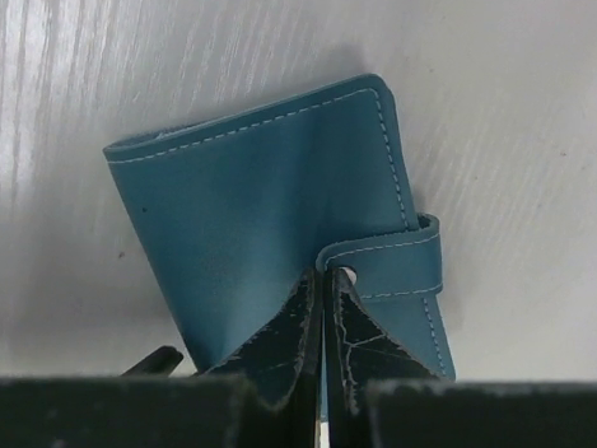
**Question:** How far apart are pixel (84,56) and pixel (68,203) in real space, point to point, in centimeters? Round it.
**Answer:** 4 cm

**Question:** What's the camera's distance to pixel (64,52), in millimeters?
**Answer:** 141 mm

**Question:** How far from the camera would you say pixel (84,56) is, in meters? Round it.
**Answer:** 0.14 m

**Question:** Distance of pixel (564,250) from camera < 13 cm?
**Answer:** No

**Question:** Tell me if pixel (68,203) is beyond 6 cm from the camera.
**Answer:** Yes

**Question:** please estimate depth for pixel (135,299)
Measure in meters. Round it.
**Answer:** 0.17 m

